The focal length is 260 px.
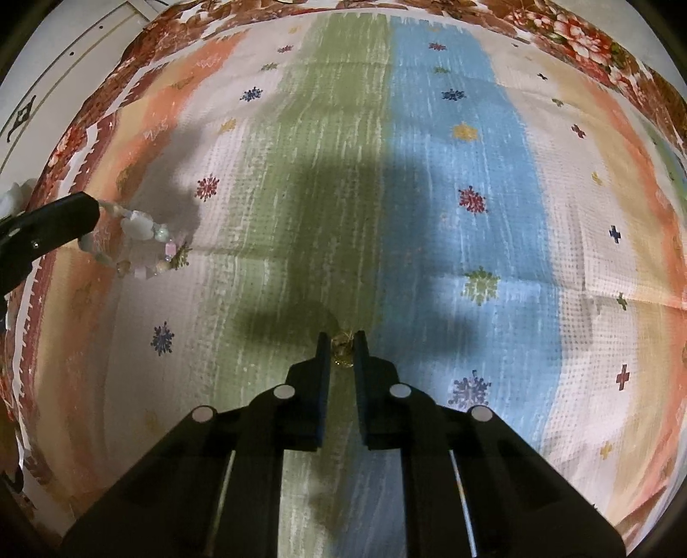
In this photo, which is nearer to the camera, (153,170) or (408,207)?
(408,207)

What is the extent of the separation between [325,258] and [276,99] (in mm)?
166

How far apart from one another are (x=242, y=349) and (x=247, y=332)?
0.40 inches

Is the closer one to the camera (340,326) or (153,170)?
(340,326)

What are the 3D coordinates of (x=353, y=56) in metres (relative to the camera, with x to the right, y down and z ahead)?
(0.011, -0.236, 0.208)

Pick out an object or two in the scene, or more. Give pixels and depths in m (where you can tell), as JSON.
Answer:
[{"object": "white panel", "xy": [52, 77]}, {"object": "bracelet", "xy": [138, 241]}, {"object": "striped cloth", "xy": [430, 193], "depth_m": 0.152}]

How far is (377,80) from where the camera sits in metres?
0.191

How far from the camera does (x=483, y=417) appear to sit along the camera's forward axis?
0.062 metres

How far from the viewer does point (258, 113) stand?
190mm

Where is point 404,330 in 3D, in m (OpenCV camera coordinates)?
(0.031, 0.027, 0.132)

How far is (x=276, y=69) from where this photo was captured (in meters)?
0.213

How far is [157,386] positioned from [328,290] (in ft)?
0.442

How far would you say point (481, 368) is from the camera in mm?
121

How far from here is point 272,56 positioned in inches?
8.88

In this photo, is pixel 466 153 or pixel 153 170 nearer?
pixel 466 153

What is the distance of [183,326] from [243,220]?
79mm

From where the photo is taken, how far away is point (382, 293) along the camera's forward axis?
13.9cm

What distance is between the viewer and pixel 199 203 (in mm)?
169
